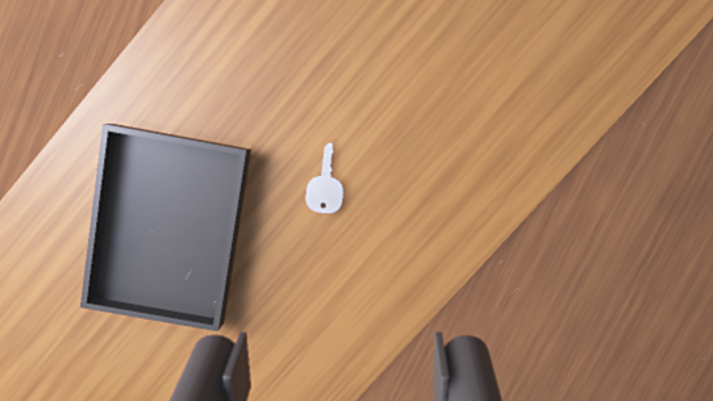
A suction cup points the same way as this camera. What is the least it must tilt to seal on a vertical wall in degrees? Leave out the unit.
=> 83
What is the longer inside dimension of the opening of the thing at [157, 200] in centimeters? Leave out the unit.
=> 11.0
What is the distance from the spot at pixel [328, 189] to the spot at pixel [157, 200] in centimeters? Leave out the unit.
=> 11.0
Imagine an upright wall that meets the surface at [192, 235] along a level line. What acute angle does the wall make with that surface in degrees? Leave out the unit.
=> 90
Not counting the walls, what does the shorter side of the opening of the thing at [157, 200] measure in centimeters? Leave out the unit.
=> 8.1
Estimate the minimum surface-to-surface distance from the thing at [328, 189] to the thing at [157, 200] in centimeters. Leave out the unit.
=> 3.9
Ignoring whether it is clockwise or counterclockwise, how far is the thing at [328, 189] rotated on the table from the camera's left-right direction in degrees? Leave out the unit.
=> 83
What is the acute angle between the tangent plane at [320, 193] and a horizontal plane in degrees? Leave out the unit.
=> 0
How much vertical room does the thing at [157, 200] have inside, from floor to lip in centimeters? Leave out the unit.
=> 1.4
